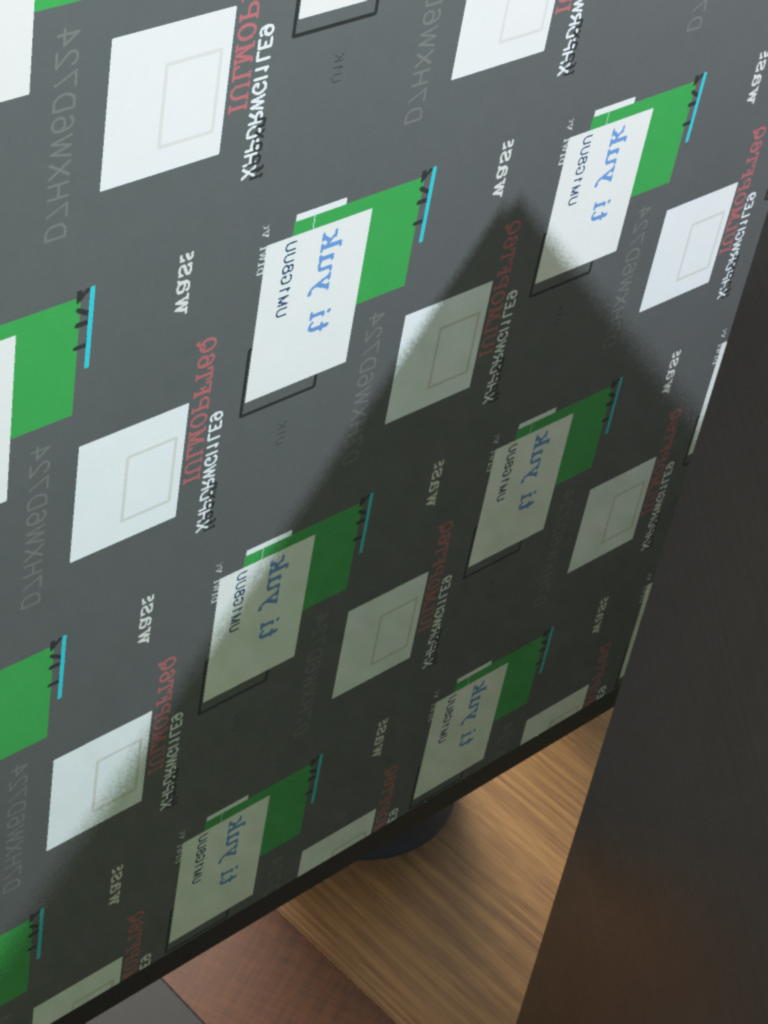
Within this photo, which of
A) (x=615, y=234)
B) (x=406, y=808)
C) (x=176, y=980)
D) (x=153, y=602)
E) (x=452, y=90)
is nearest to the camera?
(x=452, y=90)

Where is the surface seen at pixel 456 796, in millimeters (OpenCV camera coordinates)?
(24, 93, 703)

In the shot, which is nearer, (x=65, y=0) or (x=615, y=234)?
(x=65, y=0)

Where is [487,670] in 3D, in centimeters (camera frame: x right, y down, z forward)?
(3.2, 4.9, 66.5)

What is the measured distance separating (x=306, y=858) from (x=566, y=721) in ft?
0.39

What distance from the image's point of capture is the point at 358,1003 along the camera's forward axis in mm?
789

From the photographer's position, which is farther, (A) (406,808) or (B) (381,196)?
(A) (406,808)

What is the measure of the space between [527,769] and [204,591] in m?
0.39

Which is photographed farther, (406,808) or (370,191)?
(406,808)

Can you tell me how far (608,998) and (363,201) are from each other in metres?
0.21

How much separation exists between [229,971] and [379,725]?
0.20 metres

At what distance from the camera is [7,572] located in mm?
474

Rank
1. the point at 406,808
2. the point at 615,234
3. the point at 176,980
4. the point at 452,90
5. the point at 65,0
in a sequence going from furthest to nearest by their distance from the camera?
1. the point at 176,980
2. the point at 406,808
3. the point at 615,234
4. the point at 452,90
5. the point at 65,0

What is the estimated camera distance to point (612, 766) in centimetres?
56.2

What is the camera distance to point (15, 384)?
1.448ft

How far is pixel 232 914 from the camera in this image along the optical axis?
64.0 centimetres

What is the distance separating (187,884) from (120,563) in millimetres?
144

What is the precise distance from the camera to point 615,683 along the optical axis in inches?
29.10

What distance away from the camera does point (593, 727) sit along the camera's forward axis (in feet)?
3.01

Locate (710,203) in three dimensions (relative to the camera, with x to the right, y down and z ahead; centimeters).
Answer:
(9.0, -8.5, 59.7)

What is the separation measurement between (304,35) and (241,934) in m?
0.45

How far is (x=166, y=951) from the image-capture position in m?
0.62

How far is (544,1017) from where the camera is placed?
24.18 inches
